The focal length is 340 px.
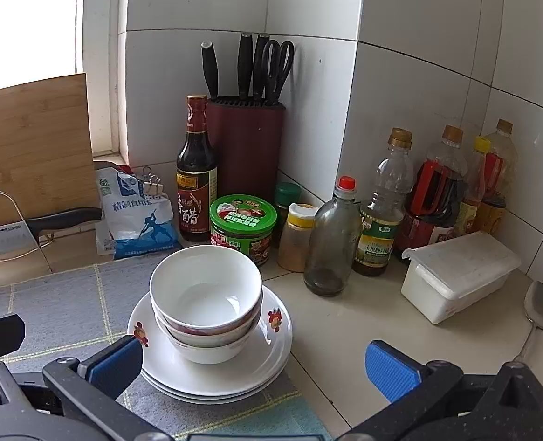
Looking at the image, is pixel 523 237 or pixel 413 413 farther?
pixel 523 237

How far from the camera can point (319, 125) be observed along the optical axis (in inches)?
20.27

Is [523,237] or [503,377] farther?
[523,237]

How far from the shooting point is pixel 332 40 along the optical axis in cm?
45.1

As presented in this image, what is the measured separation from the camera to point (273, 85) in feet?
1.764

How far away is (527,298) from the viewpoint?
508 millimetres

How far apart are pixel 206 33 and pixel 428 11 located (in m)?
0.373

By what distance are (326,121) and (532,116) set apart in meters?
0.488

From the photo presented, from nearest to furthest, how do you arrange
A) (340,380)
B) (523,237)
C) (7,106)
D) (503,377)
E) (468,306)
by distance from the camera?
(503,377)
(340,380)
(7,106)
(468,306)
(523,237)

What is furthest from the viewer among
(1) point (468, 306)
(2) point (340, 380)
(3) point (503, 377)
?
(1) point (468, 306)

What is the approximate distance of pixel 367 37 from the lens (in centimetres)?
41.5

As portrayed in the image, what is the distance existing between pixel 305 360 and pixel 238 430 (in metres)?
0.124

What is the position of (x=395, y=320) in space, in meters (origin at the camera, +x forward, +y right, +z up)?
(0.469, 0.182, -0.140)

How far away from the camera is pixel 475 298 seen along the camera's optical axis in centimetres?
49.9

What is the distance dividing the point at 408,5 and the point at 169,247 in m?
0.536

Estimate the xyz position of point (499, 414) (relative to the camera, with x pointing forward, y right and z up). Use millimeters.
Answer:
(53, 49, -39)

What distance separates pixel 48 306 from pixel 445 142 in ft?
2.180

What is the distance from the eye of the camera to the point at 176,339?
0.303 m

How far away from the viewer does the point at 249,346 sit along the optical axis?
373mm

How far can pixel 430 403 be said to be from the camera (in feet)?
0.217

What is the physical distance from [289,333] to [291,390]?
0.210ft

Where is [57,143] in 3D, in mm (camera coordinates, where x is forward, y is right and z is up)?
(466, -334, 130)

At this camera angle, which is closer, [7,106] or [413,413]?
[413,413]
